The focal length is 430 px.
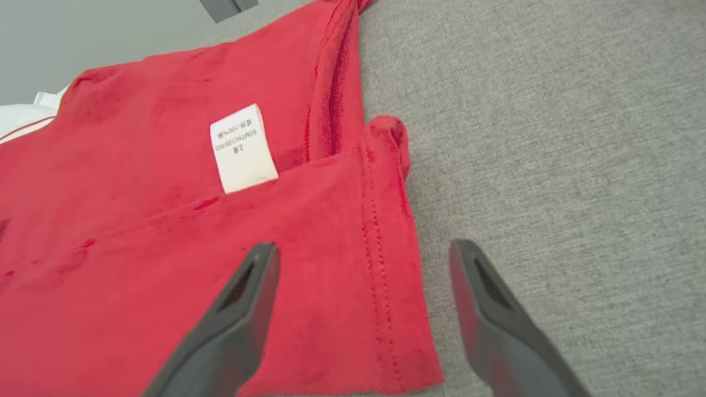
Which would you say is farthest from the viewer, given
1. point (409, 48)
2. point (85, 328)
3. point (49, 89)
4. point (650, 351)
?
point (49, 89)

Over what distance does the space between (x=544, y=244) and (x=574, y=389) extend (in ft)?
0.291

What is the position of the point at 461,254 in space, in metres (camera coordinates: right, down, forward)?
(0.025, 0.013, 0.099)

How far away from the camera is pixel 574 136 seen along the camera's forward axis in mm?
165

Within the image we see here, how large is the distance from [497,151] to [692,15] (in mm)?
101

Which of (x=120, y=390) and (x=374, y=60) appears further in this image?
(x=374, y=60)

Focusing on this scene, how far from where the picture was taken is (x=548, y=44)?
19.7 cm

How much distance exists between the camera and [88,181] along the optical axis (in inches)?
10.56

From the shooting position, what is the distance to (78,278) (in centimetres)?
20.8

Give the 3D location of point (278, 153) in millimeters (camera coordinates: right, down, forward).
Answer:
(-37, -22, 213)

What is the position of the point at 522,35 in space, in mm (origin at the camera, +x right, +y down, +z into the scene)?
(80, -78, 206)

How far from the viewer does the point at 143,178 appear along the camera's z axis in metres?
0.239

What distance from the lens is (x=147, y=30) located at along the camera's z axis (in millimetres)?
678

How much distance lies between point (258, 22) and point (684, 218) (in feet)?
0.959

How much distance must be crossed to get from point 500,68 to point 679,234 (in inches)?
4.04

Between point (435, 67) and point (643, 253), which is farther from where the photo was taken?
point (435, 67)

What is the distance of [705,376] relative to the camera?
112 mm

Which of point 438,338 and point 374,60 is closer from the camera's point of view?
point 438,338

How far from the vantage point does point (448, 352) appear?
13.9 centimetres

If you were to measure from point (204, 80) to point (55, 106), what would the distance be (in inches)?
7.59

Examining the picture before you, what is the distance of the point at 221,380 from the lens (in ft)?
0.239

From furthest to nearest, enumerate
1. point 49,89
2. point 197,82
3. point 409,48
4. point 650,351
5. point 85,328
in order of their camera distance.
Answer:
point 49,89
point 197,82
point 409,48
point 85,328
point 650,351

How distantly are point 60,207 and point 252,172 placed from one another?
0.541 ft
